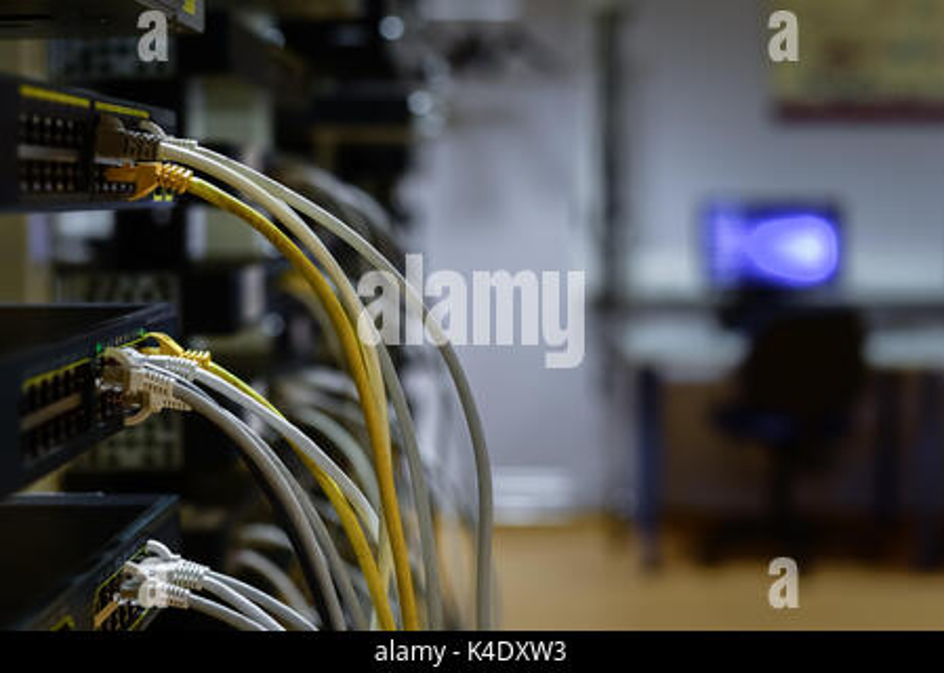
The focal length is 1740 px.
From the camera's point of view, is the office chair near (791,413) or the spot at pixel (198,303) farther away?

the office chair near (791,413)

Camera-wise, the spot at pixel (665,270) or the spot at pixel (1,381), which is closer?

the spot at pixel (1,381)

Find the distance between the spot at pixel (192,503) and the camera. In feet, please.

7.0 feet

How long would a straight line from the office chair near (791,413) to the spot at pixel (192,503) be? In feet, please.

10.4 feet

